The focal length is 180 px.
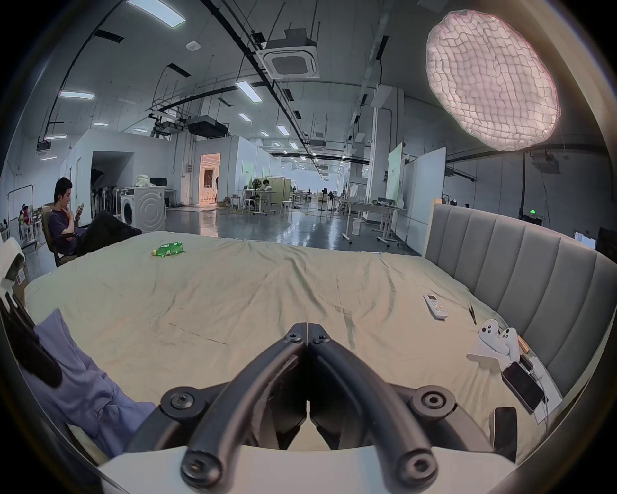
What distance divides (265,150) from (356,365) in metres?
8.632

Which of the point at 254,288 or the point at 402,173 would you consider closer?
the point at 254,288

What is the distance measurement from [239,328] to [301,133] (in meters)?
8.502

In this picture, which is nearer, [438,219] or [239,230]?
[438,219]

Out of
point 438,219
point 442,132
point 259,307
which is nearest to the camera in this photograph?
point 259,307

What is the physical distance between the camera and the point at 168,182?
586.4 centimetres

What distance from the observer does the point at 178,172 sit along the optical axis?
19.086 ft

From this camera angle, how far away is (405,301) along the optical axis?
53.6cm

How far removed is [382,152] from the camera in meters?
5.177

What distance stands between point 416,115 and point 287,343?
8.264m

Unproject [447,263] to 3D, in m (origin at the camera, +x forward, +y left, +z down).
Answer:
(0.766, -0.718, 0.083)

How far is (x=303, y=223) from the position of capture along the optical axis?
479.1 centimetres

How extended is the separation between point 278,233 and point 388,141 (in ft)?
15.828

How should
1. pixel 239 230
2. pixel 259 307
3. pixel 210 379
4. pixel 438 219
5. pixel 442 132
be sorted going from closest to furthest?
pixel 210 379, pixel 259 307, pixel 438 219, pixel 239 230, pixel 442 132

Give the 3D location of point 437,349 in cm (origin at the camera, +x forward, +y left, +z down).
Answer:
(32.4, -31.3, 24.8)

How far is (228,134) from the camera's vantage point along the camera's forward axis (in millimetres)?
6277

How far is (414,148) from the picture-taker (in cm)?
599.8

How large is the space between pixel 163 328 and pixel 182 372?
0.141 meters

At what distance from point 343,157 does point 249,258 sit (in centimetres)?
752.6

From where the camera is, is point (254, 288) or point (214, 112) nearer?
point (254, 288)

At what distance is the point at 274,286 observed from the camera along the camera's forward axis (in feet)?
1.918

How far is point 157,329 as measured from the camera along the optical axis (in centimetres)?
29.8

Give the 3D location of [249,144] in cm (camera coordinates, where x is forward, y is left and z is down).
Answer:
(672.1, 251.6, -434.6)
